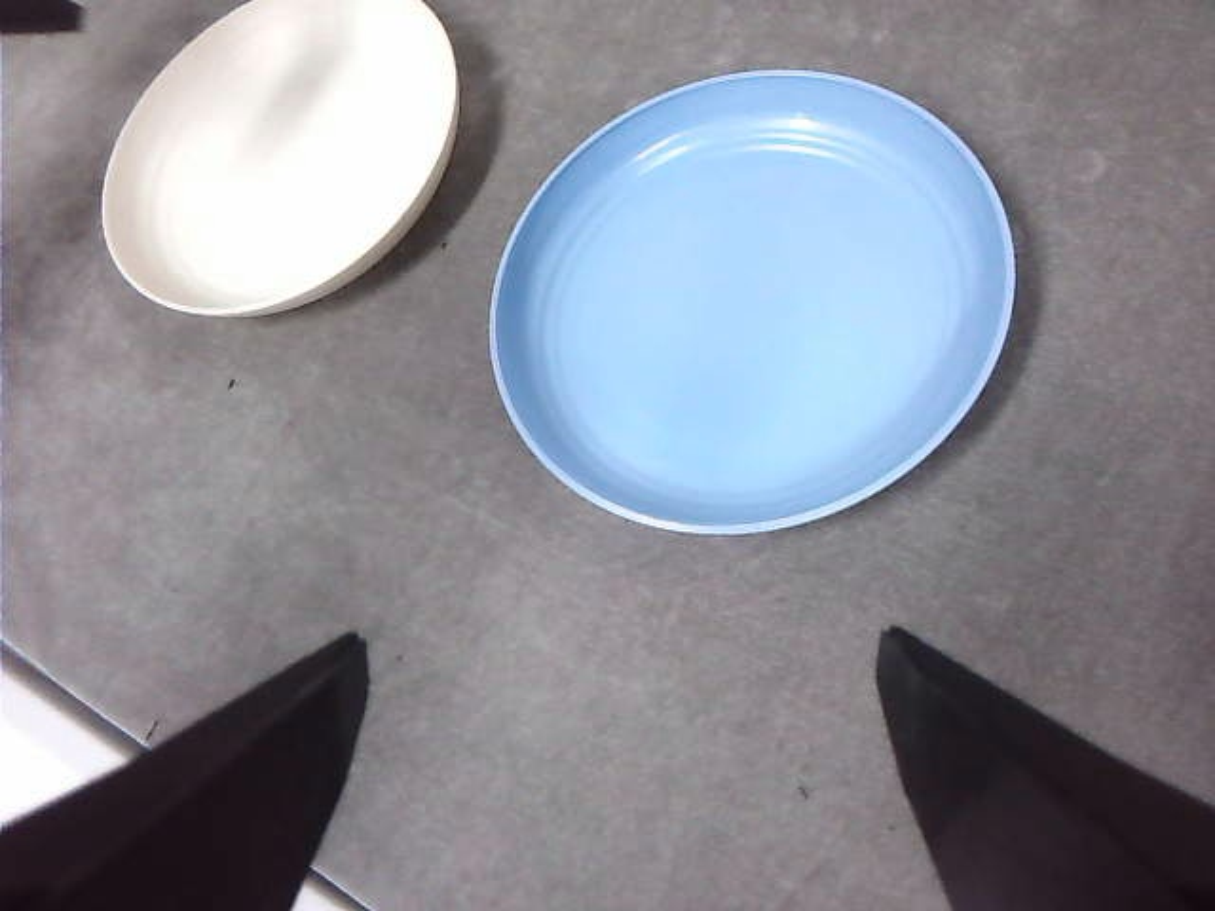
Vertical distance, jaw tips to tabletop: 19 cm
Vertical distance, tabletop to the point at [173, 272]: 2 cm
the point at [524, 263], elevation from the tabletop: 2 cm
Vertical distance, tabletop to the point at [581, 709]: 0 cm
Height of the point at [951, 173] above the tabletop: 2 cm
